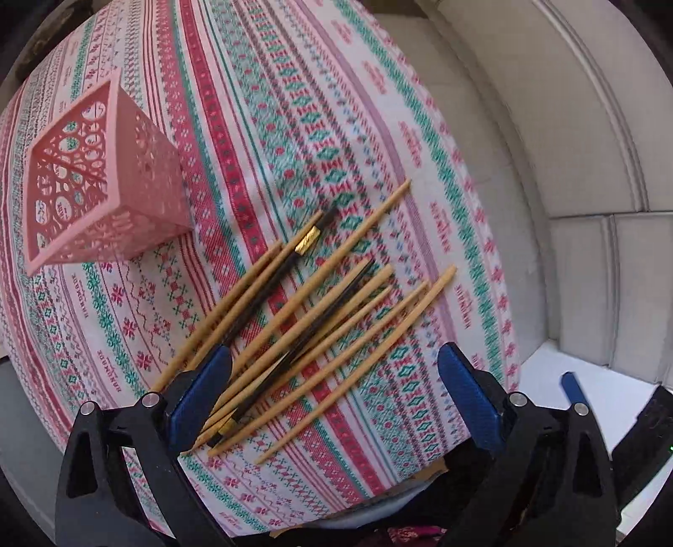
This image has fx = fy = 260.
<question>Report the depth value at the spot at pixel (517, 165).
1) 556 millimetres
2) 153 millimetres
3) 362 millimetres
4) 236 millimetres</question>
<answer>1</answer>
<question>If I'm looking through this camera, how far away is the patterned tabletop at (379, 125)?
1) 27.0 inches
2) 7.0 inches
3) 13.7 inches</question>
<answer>2</answer>
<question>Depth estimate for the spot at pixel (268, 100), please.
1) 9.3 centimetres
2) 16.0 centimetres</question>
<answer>2</answer>
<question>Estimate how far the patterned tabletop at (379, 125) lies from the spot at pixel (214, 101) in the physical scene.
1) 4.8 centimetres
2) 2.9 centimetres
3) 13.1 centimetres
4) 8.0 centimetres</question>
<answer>3</answer>
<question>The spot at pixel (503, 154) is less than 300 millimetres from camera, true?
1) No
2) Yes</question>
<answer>1</answer>
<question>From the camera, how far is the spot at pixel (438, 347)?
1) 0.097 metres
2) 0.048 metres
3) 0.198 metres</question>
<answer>3</answer>
